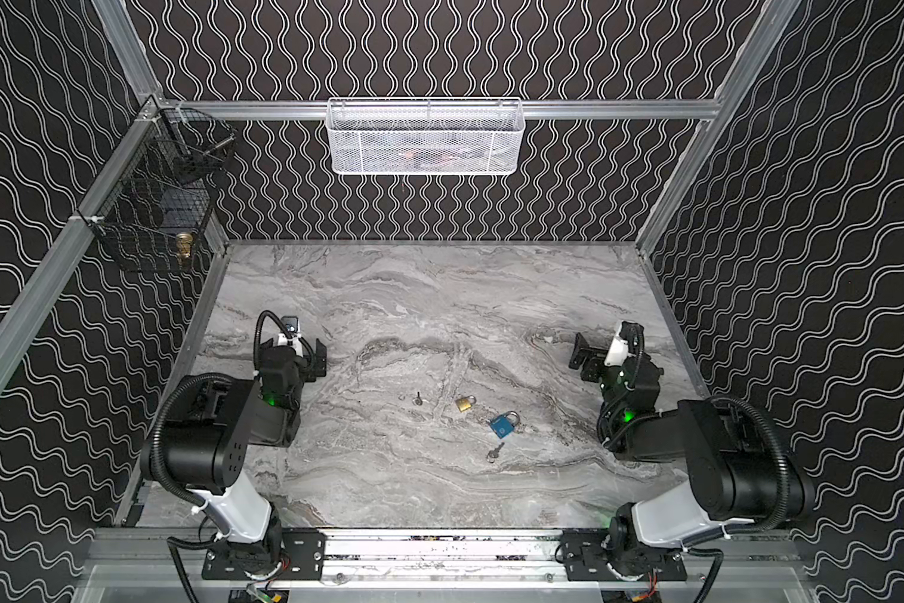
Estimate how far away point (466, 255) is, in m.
1.200
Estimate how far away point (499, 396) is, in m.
0.947
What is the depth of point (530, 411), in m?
0.925
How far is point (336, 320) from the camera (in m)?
1.069
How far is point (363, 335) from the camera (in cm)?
103.9
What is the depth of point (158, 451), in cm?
45.8
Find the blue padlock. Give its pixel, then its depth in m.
(505, 425), 0.899 m
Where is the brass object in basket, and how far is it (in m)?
(183, 239), 0.822 m
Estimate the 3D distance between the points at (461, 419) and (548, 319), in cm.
33.6
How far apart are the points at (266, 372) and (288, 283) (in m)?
0.441
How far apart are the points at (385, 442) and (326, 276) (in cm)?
46.1
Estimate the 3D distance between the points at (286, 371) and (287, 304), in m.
0.374
